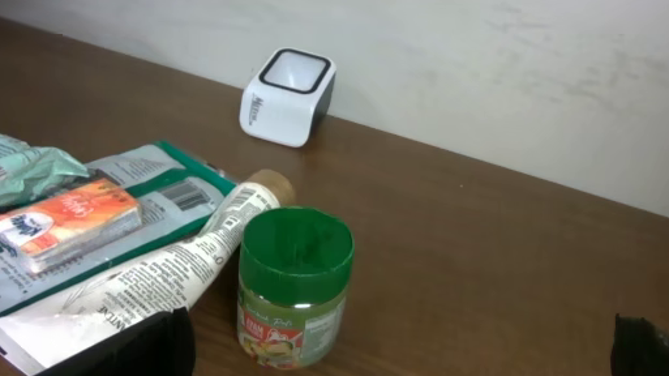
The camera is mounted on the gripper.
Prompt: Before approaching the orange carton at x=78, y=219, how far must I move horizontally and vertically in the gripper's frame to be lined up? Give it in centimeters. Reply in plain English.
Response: It's 21.8 cm left and 7.1 cm down.

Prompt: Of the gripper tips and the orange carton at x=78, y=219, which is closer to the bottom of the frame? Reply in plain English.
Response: The gripper tips are closer to the bottom edge than the orange carton at x=78, y=219.

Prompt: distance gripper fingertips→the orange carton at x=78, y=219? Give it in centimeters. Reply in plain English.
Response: About 29.1 cm.

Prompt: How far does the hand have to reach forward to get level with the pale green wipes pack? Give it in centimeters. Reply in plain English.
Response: About 20.6 cm along the axis.

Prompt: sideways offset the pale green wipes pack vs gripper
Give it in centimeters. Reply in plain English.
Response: It's 26.8 cm left.

